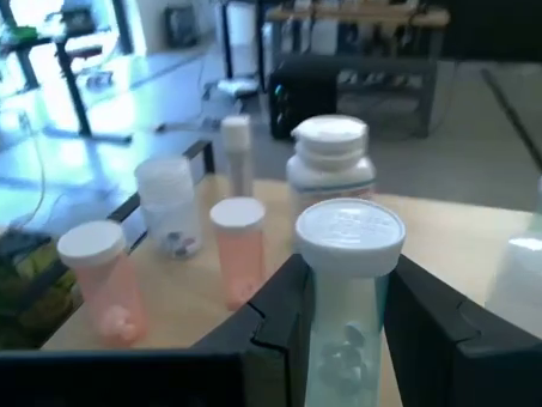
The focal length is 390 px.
Between the spot at (348, 110) and the spot at (105, 200), which is further from where the shot was taken?
Answer: the spot at (348, 110)
Is the separation between the spot at (315, 81) and the camera under 2 m?
Answer: no
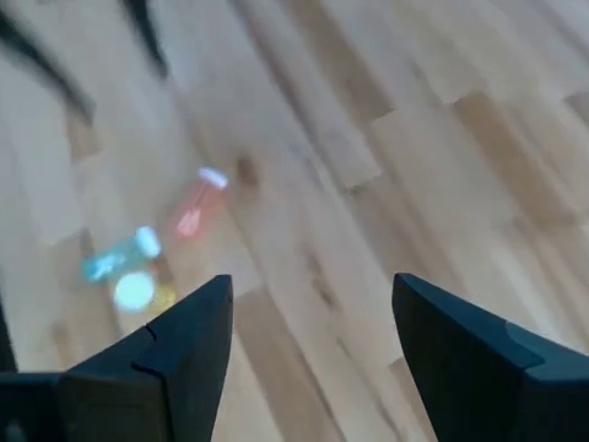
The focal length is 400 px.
Between the spot at (573, 323) and the spot at (507, 28), which is further from where the shot was taken?
Answer: the spot at (507, 28)
Is the separation between the spot at (578, 136) and the camera under 0.2 m?
Answer: no
